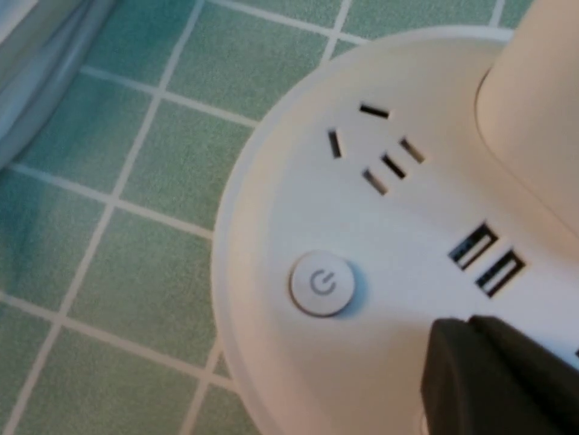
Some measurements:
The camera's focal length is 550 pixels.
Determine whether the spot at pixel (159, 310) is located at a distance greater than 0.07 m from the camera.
Yes.

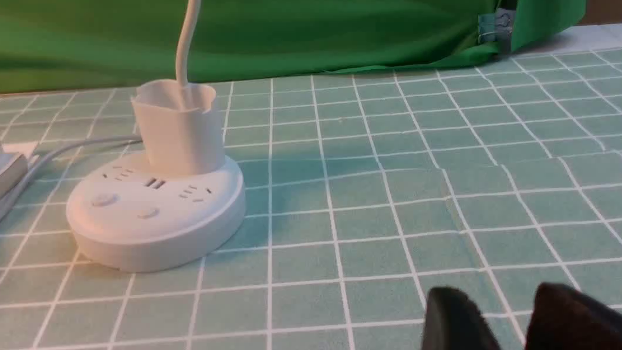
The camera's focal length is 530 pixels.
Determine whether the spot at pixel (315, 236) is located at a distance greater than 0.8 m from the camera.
No.

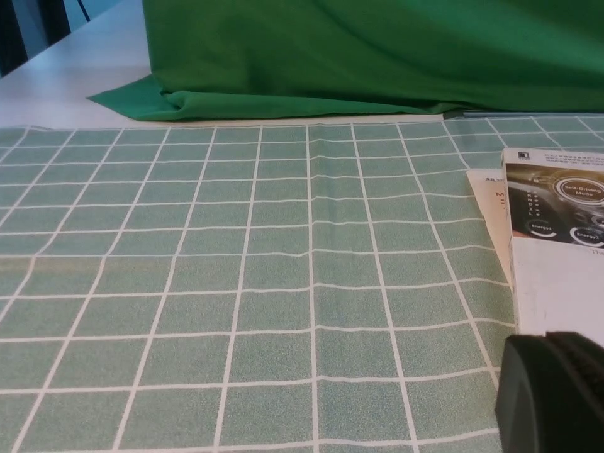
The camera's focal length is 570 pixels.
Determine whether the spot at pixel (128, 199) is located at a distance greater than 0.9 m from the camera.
No.

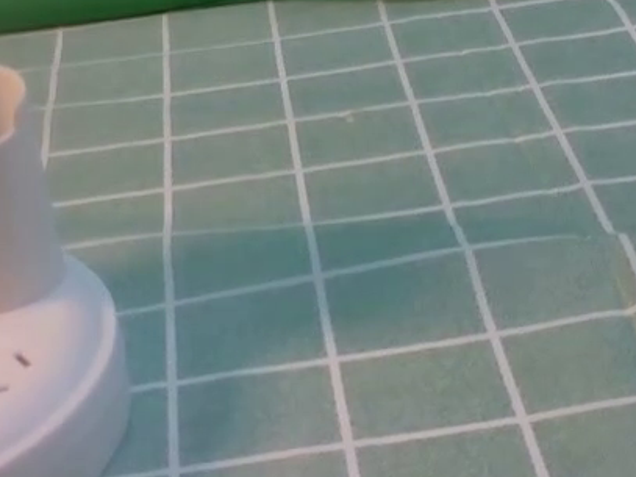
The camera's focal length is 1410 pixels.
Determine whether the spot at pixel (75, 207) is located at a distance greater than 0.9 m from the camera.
No.

